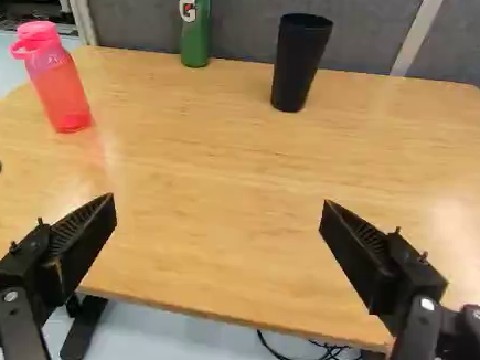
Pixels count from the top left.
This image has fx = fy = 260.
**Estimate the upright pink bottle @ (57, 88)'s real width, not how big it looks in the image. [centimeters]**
6.9 centimeters

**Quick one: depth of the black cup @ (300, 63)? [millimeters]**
460 millimeters

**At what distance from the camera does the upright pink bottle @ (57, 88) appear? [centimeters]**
40.3 centimeters

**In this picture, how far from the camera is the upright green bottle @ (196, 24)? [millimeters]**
603 millimeters

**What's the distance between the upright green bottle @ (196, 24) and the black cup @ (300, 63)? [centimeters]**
27.4 centimeters

